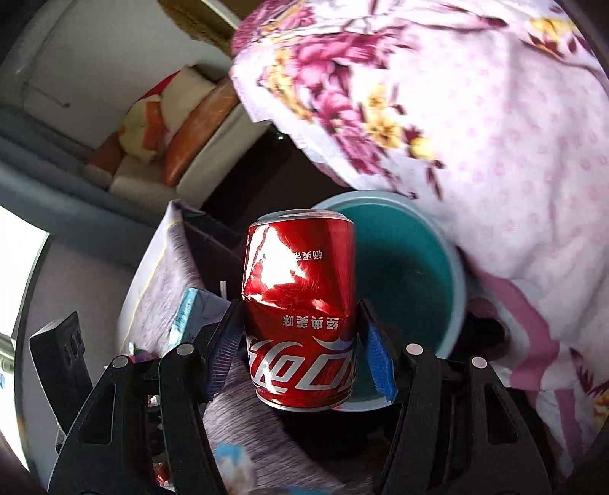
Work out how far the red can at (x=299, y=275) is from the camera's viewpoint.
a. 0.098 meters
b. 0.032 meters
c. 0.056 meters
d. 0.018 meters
a
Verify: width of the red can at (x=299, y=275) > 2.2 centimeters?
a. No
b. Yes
b
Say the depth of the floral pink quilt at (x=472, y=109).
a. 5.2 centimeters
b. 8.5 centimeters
b
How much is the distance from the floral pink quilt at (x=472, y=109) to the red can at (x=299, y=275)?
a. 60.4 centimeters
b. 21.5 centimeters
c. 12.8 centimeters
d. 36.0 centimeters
c
